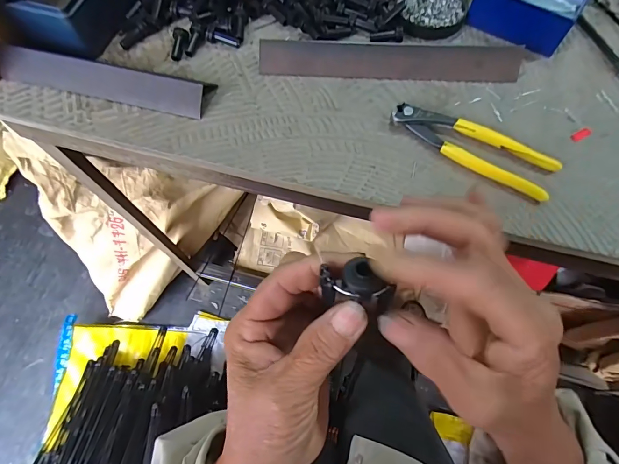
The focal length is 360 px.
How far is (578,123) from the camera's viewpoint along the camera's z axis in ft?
1.25

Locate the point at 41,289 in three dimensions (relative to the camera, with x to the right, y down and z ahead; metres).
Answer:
(-0.860, 0.184, 1.173)

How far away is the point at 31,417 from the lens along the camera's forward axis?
101.3 centimetres

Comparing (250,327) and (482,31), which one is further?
(482,31)

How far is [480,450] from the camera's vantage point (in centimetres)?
25.2

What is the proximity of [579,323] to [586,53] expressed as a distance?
80.6 centimetres

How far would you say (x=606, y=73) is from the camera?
40.8cm

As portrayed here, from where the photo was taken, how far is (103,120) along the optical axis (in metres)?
0.39

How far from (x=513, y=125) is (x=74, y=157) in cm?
55.3

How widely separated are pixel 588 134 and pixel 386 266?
35.7 centimetres

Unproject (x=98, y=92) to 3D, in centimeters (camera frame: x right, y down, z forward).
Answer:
(-23.4, -15.5, 40.5)

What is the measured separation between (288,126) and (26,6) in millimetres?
299

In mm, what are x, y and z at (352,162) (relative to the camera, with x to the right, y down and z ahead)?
(43, -69, 362)

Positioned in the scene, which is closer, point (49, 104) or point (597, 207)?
point (597, 207)

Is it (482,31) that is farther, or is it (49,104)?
(482,31)

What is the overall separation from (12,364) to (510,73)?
4.595ft

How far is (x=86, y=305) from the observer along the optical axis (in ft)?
3.84

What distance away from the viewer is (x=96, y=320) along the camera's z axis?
1117 mm

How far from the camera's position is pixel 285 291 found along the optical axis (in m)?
0.18

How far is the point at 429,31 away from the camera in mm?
438

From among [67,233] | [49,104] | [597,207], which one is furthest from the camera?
[67,233]

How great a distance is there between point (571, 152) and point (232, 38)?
0.39 m

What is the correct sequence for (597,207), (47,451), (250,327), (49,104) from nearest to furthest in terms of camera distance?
(250,327), (597,207), (49,104), (47,451)
